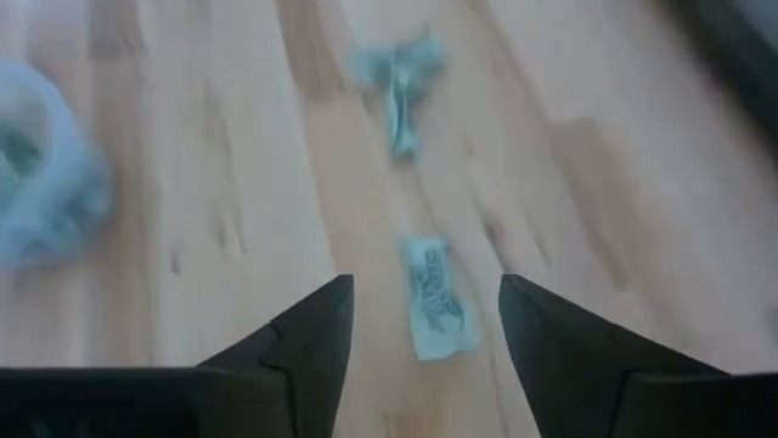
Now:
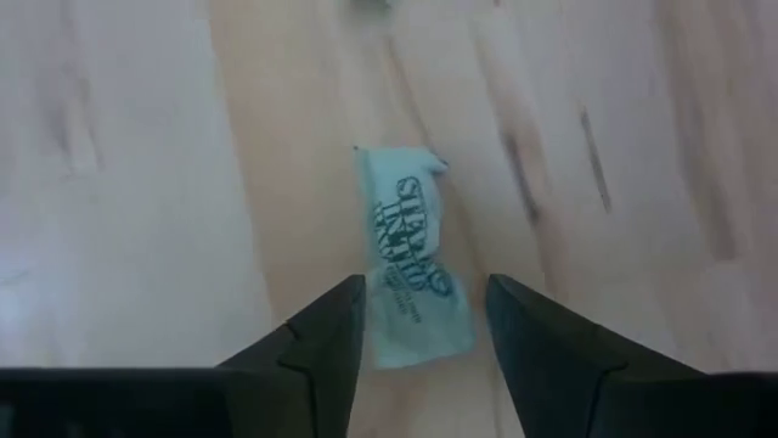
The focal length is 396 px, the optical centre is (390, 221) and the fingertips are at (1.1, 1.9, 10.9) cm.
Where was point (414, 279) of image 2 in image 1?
[438, 307]
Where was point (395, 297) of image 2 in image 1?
[428, 318]
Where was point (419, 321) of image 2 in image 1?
[443, 332]
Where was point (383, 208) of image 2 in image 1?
[417, 268]
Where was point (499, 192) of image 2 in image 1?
[485, 259]
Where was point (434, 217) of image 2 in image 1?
[447, 272]
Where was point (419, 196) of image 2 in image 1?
[438, 261]
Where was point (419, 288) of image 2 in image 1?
[441, 312]
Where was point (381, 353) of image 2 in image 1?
[422, 350]
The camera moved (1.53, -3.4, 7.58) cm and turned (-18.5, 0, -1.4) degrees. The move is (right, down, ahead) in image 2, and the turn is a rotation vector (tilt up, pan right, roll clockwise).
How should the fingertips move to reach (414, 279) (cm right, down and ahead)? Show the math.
Match in image 1: (438, 307)
Lens distortion: small
Without the rotation = (438, 307) rotated by (18.5, 0, 1.4) degrees = (437, 179)
Shift in y = 179 − 279 = -100 px
Pixels from centre = 179 − 221 = -42 px
Depth = (focal length × move down − pixels from centre × move ahead) ÷ shift = (396 × (-3.4) − (-42) × 7.58) ÷ (-100) = (-1346.4 − (-318.36)) ÷ (-100) = -1028.04 ÷ (-100) = 10.3 cm
Right of the camera = (x − centre x) × depth ÷ focal length = (414 − 390) × 10.3 ÷ 396 = 0.6 cm
Down from the camera = (y − centre y) × depth ÷ focal length = (279 − 221) × 10.3 ÷ 396 = 1.5 cm
Offset = (right, down, depth) − fingertips = (0.6, 1.5, 10.3) − (1.1, 1.9, 10.9) = (-0.5, -0.4, -0.6) cm
Is that point where the fingertips would close? yes
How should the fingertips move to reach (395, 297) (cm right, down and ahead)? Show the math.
Match in image 1: (428, 318)
Lens distortion: small
Without the rotation = (428, 318) rotated by (18.5, 0, 1.4) degrees = (426, 189)
Shift in y = 189 − 297 = -108 px
Pixels from centre = 189 − 221 = -32 px
Depth = (focal length × move down − pixels from centre × move ahead) ÷ shift = (396 × (-3.4) − (-32) × 7.58) ÷ (-108) = (-1346.4 − (-242.56)) ÷ (-108) = -1103.84 ÷ (-108) = 10.2 cm
Right of the camera = (x − centre x) × depth ÷ focal length = (395 − 390) × 10.2 ÷ 396 = 0.1 cm
Down from the camera = (y − centre y) × depth ÷ focal length = (297 − 221) × 10.2 ÷ 396 = 2.0 cm
Offset = (right, down, depth) − fingertips = (0.1, 2.0, 10.2) − (1.1, 1.9, 10.9) = (-1.0, 0.1, -0.7) cm
Is that point where the fingertips would close? yes
